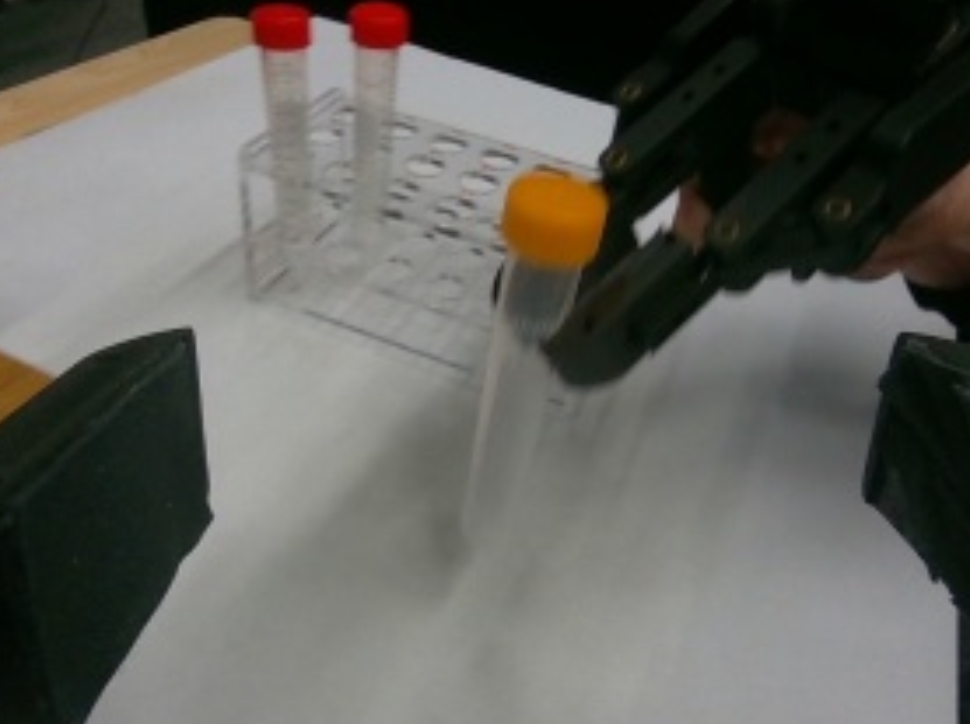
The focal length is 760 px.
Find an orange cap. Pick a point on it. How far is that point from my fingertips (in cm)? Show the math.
Where the fingertips would meet: pixel (530, 390), depth ≈ 11.4 cm
Orange cap: pixel (555, 208), depth ≈ 14.8 cm
Forward = object depth - fingertip depth = 14.8 - 11.4 = 3.4 cm
Right of the fingertips ≈ 0.8 cm
Down from the fingertips ≈ -3.3 cm
Total distance = sqrt(forward^2 + right^2 + down^2) = sqrt(3.4^2 + 0.8^2 + (-3.3)^2) = 4.8 cm
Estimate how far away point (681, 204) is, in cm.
21.1
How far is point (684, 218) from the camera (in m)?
0.21
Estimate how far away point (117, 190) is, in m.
0.40
